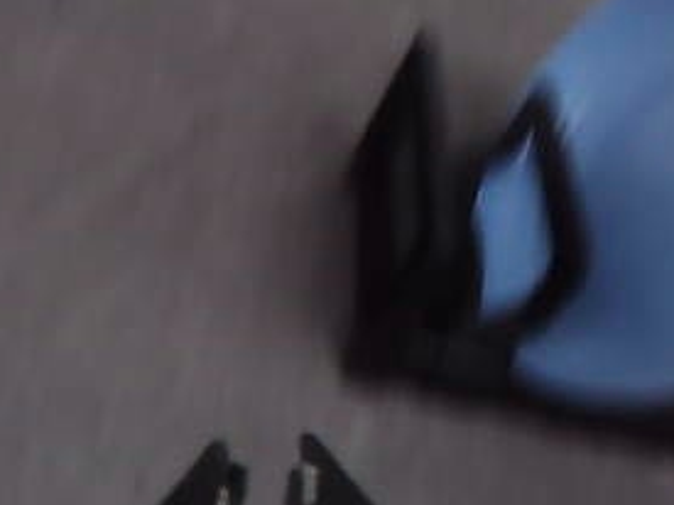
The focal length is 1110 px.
more remote of the spot at pixel <327, 6> and the spot at pixel <631, 371>: The spot at pixel <327, 6>
range to the spot at pixel <121, 165>: 439 millimetres
the spot at pixel <82, 292> distance from lens: 388 millimetres
measured depth of the spot at pixel <214, 239>: 429 millimetres
